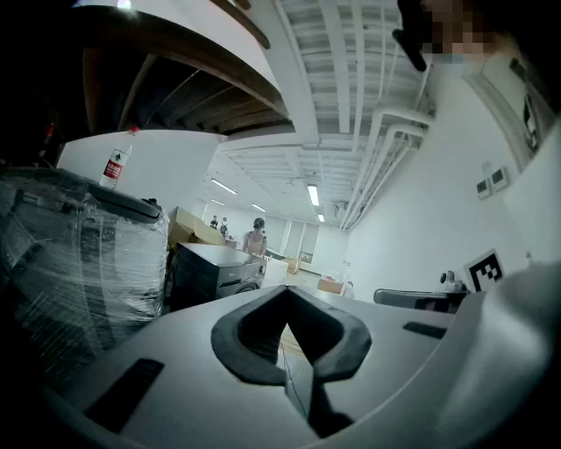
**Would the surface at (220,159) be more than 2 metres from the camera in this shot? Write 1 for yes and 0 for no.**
1

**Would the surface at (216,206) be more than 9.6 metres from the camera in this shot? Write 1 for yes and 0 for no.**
0

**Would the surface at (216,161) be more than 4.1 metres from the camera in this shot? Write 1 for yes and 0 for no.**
0

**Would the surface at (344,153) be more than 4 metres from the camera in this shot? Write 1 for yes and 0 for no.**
0

